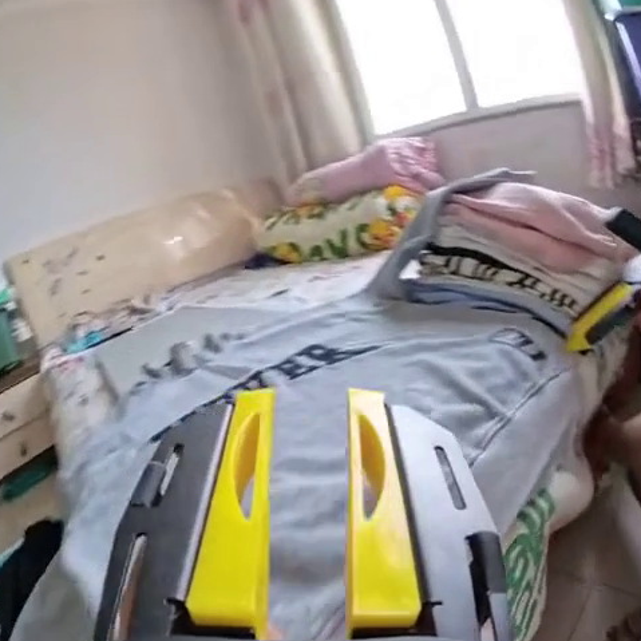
[request] What depth would a depth sensor at the camera report for the point at column 448, row 234?
[reply] 1.17 m
[request] The point at column 185, row 71 is how far from the camera?
[reply] 3.93 m
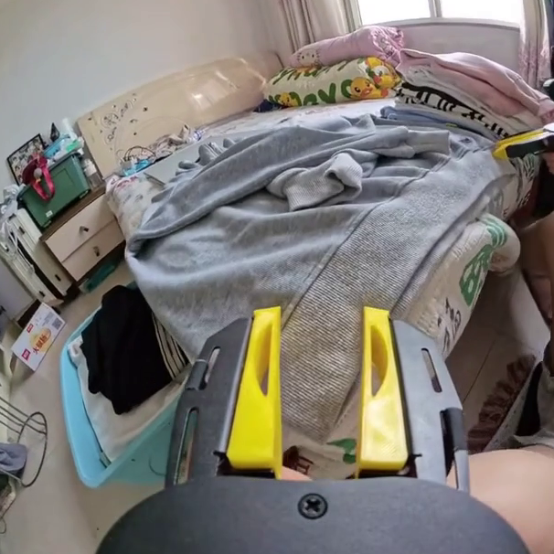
[request] What depth would a depth sensor at the camera report for the point at column 485, row 169?
[reply] 0.48 m
[request] The point at column 432, row 115 is how far from the camera?
[reply] 0.82 m
